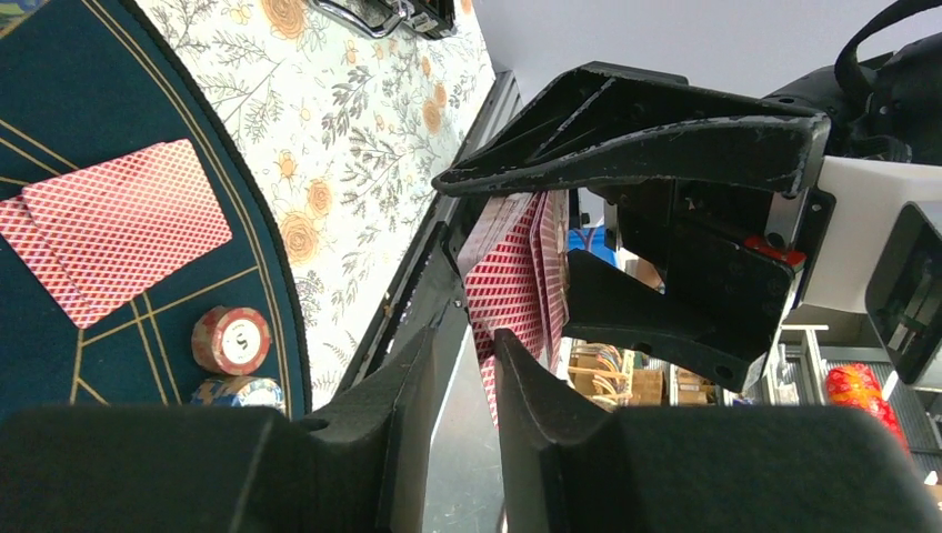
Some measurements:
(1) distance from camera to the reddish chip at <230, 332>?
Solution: 27.5 cm
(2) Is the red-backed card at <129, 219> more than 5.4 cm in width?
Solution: yes
